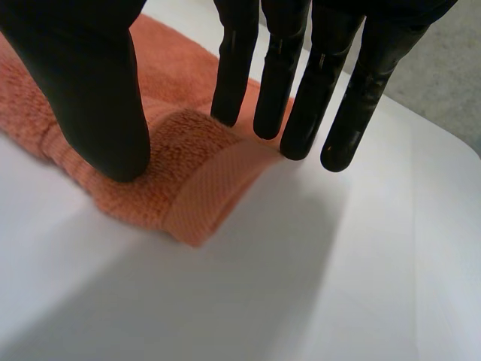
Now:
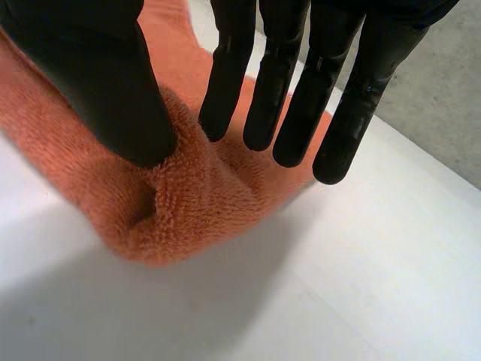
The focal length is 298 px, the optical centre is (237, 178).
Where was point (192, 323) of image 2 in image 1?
out of view
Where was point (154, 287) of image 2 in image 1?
out of view
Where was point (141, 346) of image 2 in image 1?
out of view
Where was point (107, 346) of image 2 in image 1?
out of view
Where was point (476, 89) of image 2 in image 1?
out of view
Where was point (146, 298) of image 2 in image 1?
out of view
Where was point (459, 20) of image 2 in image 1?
out of view
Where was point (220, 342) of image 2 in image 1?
out of view
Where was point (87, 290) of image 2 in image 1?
out of view
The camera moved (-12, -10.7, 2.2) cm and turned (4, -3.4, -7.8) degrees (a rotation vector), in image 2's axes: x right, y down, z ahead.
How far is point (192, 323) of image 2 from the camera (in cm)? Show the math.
In image 1: out of view, so can't triangulate
Estimated depth ≈ 11.3 cm
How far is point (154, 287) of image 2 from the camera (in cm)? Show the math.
In image 1: out of view, so can't triangulate
Estimated depth ≈ 11.7 cm
